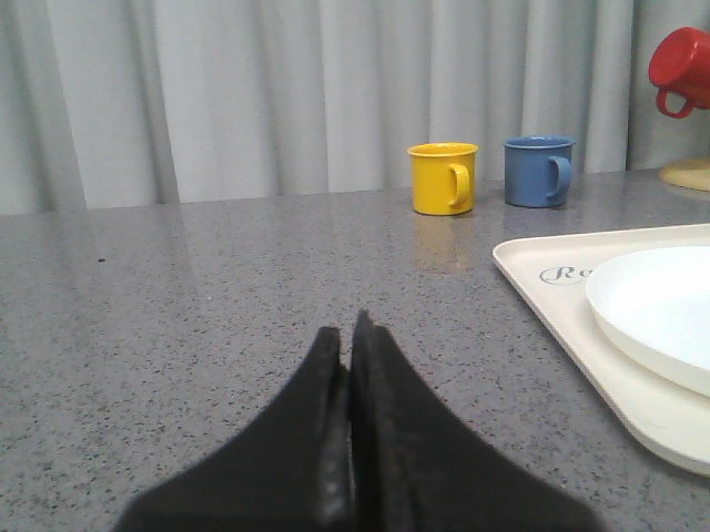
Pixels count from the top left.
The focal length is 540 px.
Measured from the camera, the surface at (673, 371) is 10.3 inches away.
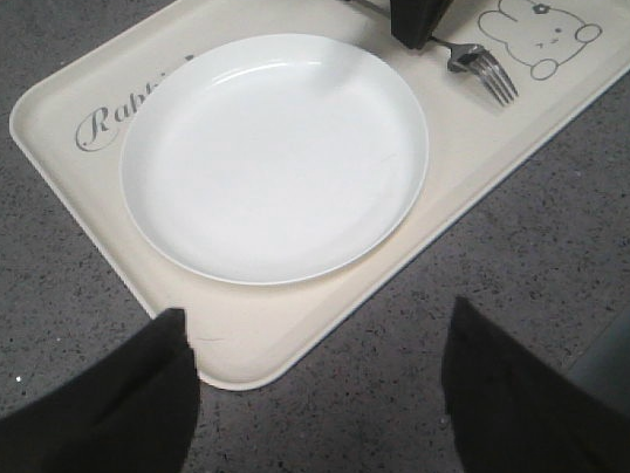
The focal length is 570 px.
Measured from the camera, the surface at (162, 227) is 13.3 inches away.
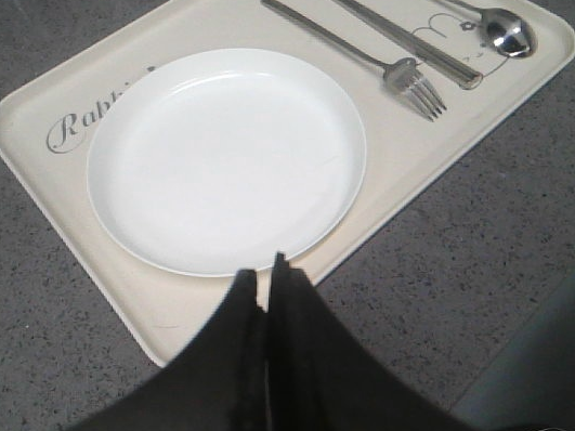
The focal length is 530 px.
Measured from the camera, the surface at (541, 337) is 11.6 inches away.
